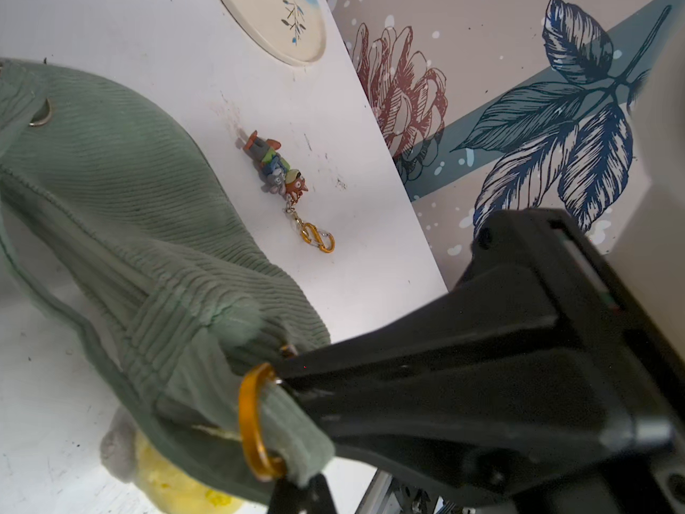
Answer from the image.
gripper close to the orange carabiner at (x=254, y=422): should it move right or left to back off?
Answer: right
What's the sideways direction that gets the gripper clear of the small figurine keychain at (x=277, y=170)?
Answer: right
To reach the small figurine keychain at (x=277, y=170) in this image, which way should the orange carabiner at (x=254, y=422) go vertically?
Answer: up
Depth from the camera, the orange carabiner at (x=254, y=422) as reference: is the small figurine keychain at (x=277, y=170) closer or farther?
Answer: farther
